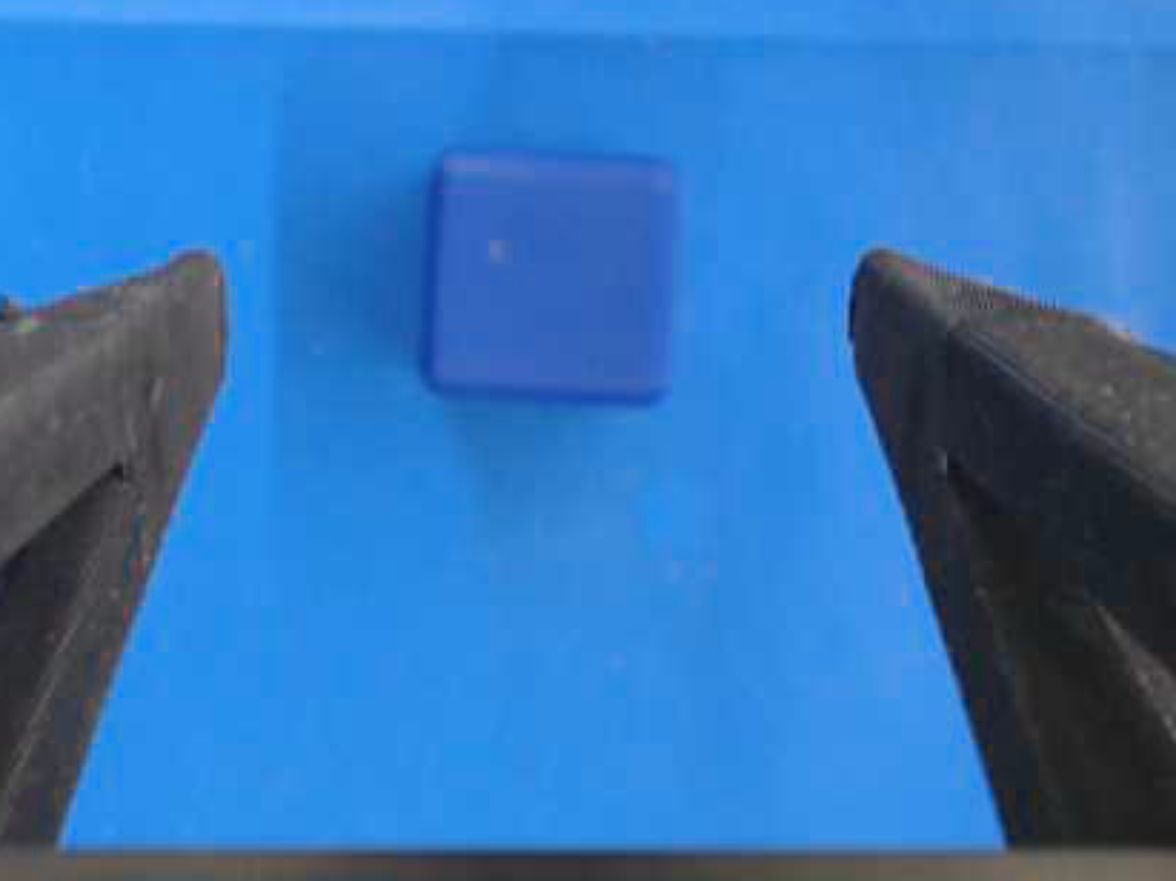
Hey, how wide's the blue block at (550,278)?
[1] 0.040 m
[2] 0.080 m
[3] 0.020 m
[1] 0.040 m
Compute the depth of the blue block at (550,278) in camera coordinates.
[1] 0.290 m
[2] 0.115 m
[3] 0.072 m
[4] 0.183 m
[1] 0.290 m
